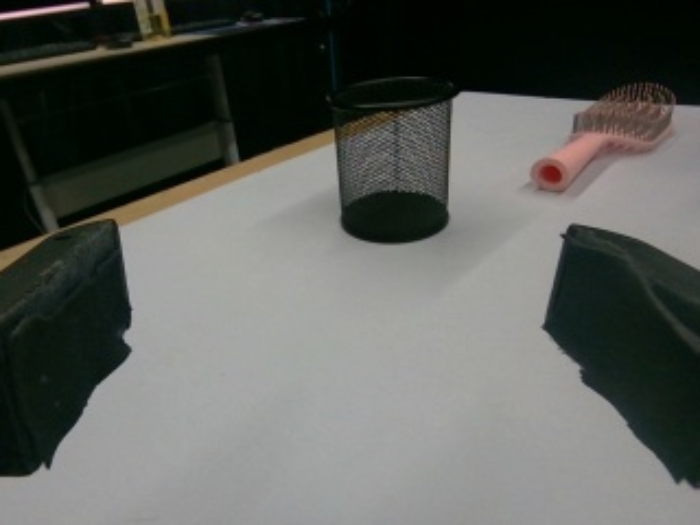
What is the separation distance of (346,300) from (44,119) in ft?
5.305

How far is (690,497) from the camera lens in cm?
17.6

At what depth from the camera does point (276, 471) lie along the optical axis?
189mm

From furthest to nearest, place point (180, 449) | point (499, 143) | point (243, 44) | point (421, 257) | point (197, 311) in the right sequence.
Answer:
point (243, 44), point (499, 143), point (421, 257), point (197, 311), point (180, 449)

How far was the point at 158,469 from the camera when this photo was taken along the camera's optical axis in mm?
190

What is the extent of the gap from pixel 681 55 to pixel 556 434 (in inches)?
44.26

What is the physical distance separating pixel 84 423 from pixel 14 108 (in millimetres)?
1592

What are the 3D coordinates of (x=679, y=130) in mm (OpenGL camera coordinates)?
(340, 138, -525)

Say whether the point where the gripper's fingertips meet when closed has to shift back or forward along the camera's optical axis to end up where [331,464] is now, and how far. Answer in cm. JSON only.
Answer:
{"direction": "forward", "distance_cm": 7.9}

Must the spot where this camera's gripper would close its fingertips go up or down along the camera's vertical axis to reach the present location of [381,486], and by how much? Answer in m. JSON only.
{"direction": "down", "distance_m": 0.084}

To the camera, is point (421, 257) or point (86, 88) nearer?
point (421, 257)

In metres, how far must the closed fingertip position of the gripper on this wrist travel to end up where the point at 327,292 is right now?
0.191

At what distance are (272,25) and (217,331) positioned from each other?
1.292 metres

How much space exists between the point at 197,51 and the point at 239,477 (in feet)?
4.009

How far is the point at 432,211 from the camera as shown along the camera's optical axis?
1.146ft

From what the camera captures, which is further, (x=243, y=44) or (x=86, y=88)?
(x=86, y=88)

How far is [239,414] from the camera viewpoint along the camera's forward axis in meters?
0.215

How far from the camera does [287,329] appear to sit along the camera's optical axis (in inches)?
10.64

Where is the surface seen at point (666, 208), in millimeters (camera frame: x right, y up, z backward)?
(232, 40, -373)

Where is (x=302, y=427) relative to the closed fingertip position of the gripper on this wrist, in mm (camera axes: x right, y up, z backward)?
(-20, -71, -96)

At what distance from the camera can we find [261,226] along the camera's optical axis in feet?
1.286

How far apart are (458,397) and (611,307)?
0.149m

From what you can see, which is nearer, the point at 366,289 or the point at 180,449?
the point at 180,449

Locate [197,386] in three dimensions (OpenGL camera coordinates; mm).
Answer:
(-76, -62, -232)

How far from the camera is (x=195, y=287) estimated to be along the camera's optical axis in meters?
0.315

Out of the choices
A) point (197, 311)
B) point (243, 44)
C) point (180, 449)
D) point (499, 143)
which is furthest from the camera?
point (243, 44)

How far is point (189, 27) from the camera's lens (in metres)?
1.531
